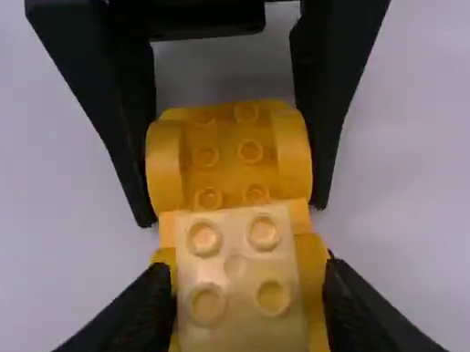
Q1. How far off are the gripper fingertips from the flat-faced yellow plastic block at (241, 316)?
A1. 1.0 cm

